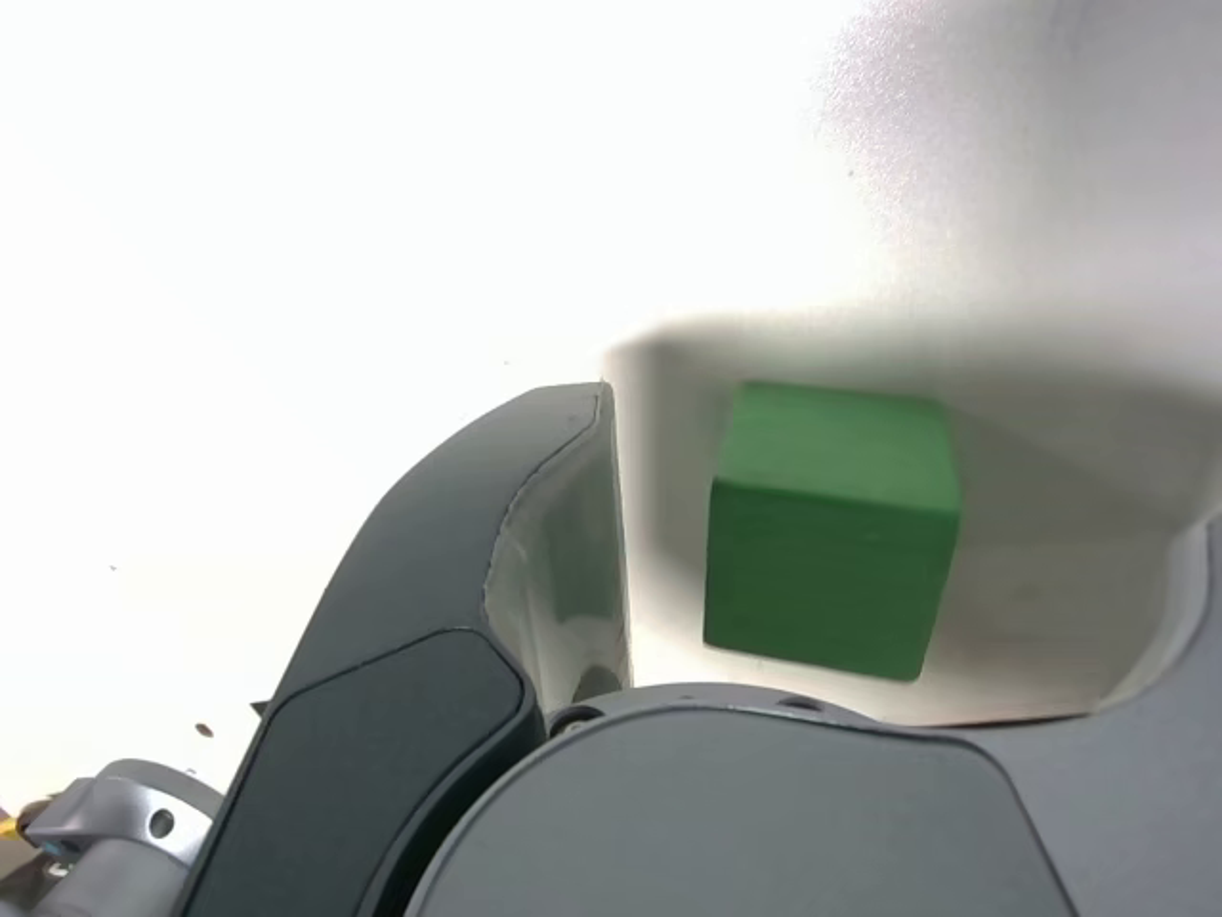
Input: For a 2 centimeters opening, is the green cube narrow enough? True or false?
Output: False.
Input: What's the depth to the green cube?
Output: 12.4 centimeters.
